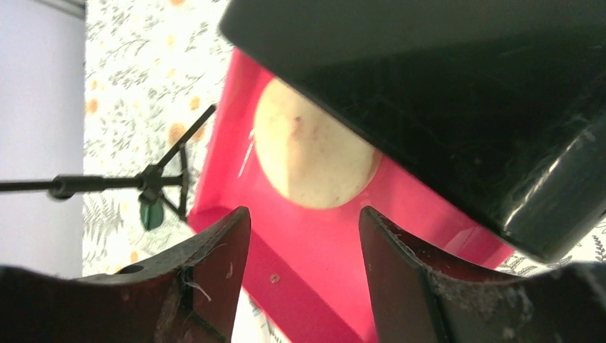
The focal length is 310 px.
Camera distance of the spot at pixel (251,144)?

22 cm, roughly.

Depth reading at the pink tray near (322,250)?

Somewhere near 21 cm.

For the log: distance between the pink tray near (322,250) and the spot at pixel (396,274)?

~13 cm

What distance is the spot at pixel (332,56) from the camera at?

Roughly 13 cm.

Please report the distance between the lens and the spot at pixel (570,172).

Somewhere near 9 cm.

What depth would a depth sensor at the camera report for the spot at pixel (347,195)?

About 18 cm.

